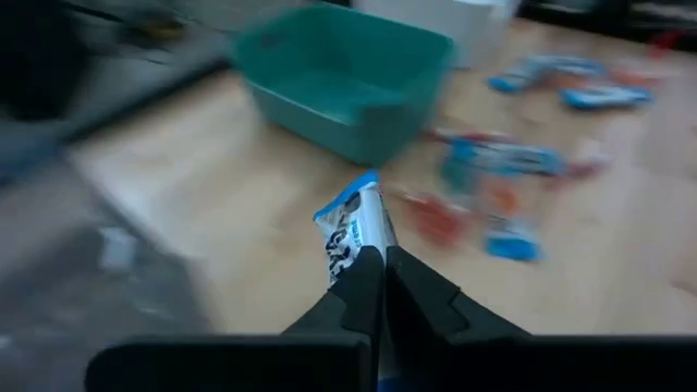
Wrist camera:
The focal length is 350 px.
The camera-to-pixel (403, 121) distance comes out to 11.3in.
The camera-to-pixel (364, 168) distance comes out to 12.7in.
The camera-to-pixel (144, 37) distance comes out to 99.9in.
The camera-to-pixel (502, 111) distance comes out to 15.1in.
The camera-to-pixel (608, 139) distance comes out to 13.7in.
